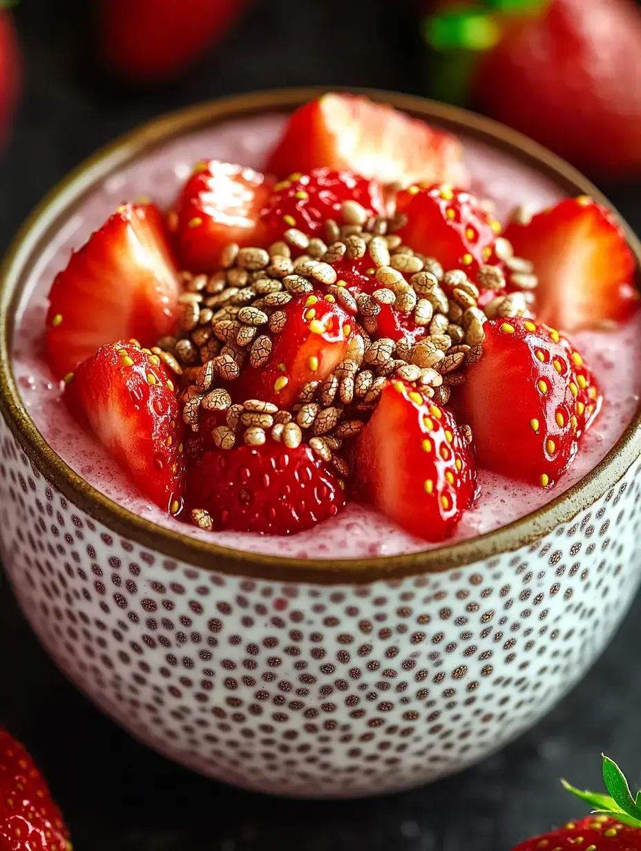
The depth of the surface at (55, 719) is 14.2 inches.
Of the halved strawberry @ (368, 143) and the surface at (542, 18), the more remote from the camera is the surface at (542, 18).
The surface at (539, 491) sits 12.0 inches from the camera.
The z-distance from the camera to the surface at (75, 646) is 12.8 inches.
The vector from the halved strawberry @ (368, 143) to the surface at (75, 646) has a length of 4.3 inches.
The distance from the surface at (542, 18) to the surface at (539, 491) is 7.4 inches.
